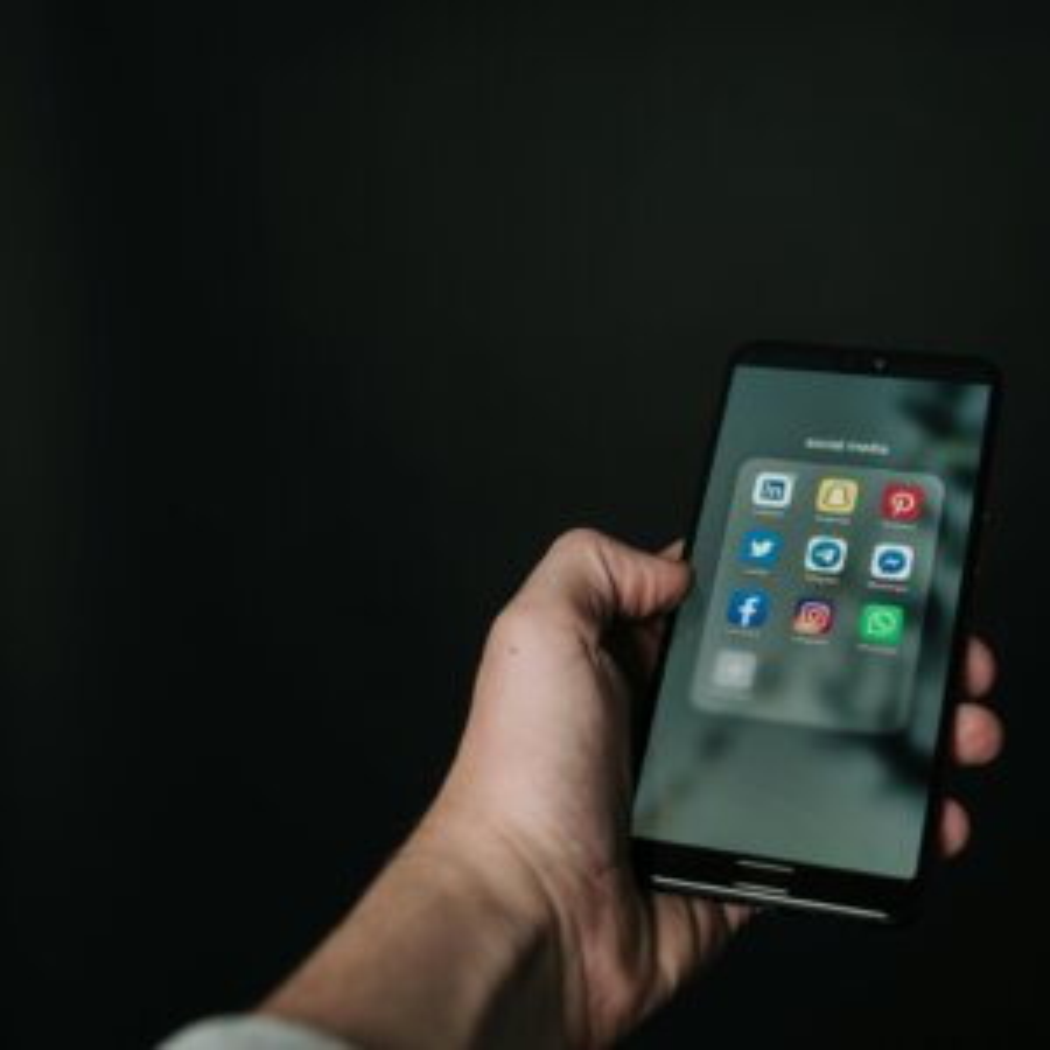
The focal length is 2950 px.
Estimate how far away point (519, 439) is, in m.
1.038
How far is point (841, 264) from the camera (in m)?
0.999
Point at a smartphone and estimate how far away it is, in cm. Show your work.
Pixel: (820, 631)
Opposite edges: (764, 897), (876, 351)
Size in the image = sqrt((876 - 764)^2 + (897 - 351)^2) = 557 px
Physical size: about 15.0 cm
Depth = focal length * physical size / size in the image = 2950 * 15.0 / 557 = 79.4 cm
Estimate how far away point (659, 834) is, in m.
0.779
